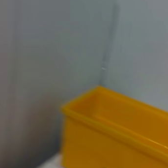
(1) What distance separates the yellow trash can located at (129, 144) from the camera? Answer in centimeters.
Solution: 43.6 centimeters or so.
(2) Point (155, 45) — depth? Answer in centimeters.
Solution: Somewhere near 75.8 centimeters.
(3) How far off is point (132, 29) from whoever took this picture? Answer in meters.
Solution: The depth is 0.769 meters.
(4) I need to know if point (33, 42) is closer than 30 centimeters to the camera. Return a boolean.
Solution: False
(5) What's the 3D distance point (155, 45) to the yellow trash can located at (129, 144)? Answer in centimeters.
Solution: Best guess: 38.8 centimeters.
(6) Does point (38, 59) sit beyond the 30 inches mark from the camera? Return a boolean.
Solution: False
